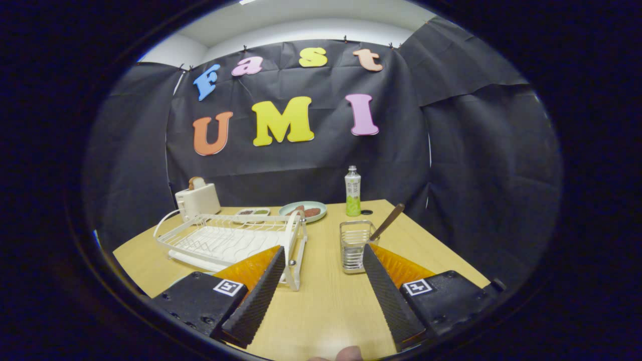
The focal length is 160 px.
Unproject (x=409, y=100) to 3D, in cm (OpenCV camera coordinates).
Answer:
(55.2, -63.3, 82.4)

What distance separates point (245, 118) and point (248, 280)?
996 mm

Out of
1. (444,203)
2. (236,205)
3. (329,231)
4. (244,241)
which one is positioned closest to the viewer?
(244,241)

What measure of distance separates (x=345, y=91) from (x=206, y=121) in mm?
933

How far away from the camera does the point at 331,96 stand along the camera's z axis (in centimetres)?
83.5

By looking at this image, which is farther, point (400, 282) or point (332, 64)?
point (332, 64)

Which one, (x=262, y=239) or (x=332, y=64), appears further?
(x=332, y=64)

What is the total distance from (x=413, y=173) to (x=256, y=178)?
0.94 meters

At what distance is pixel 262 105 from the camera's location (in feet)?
2.65

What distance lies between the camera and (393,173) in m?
0.92

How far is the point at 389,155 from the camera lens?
0.91 metres

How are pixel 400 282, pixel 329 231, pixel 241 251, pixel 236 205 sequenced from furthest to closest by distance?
1. pixel 236 205
2. pixel 329 231
3. pixel 241 251
4. pixel 400 282

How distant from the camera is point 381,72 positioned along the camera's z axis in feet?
2.61

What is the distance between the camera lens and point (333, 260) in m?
0.33

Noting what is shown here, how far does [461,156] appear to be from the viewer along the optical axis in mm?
586

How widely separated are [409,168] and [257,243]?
0.92 meters

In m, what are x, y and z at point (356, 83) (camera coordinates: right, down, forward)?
(0.196, -0.736, 0.826)

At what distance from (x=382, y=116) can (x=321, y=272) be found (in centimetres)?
95.5

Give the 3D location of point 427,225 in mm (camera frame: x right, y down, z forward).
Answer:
(700, 329, 921)

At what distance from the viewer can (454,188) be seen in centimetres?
66.1

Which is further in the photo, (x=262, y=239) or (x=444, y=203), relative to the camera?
(x=444, y=203)

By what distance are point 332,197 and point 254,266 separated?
0.83 meters

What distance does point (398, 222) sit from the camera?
48.9 cm
